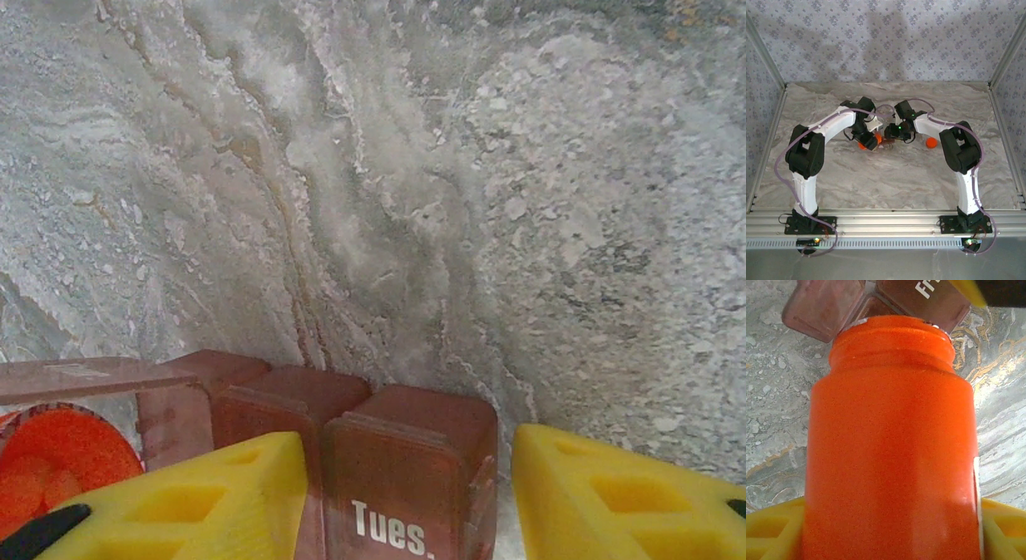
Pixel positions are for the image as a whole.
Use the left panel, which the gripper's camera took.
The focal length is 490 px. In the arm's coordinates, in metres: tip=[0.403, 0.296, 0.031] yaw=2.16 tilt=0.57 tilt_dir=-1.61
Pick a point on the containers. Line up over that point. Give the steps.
Containers: pixel (427, 422)
Spot straight below the gripper: (407, 451)
Gap right in the picture ~ 0.006 m
Gap up in the picture ~ 0.008 m
Picture right, in the arm's axes = (cos(yaw), sin(yaw)) = (cos(2.16), sin(2.16)) = (-0.556, 0.831)
Picture up, in the arm's axes = (-sin(yaw), cos(yaw)) = (-0.831, -0.556)
Move = gap right * picture right + gap up * picture up = 0.006 * (-0.556, 0.831) + 0.008 * (-0.831, -0.556) = (-0.010, 0.001) m
Goal = tip + move = (0.403, 0.296) + (-0.010, 0.001) = (0.393, 0.297) m
Length of the move = sqrt((-0.010)**2 + 0.001**2) = 0.010 m
Lined up before moving (within 0.02 m)? 0.010 < 0.02, so yes
